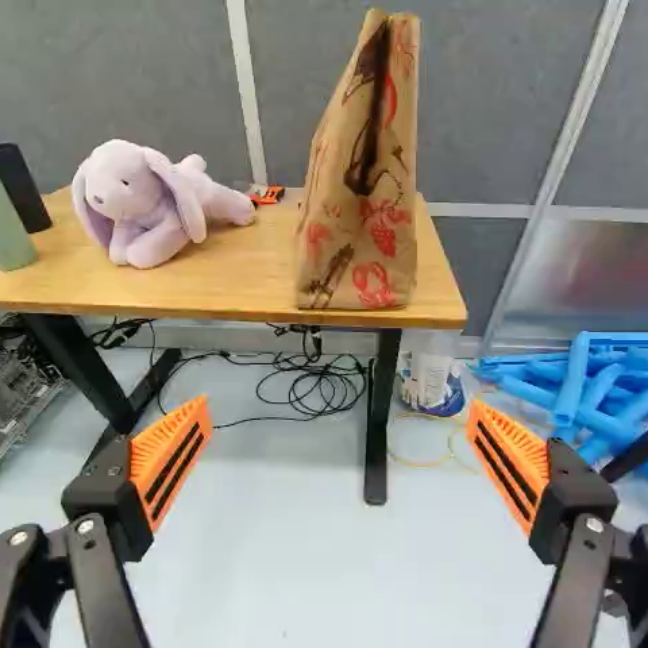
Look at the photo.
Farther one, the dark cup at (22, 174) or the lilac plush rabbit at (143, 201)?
the dark cup
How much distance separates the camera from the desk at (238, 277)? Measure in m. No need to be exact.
0.57 m
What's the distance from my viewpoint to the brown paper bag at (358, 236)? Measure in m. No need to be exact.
0.44 m
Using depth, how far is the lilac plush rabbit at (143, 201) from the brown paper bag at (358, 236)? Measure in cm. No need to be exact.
38 cm
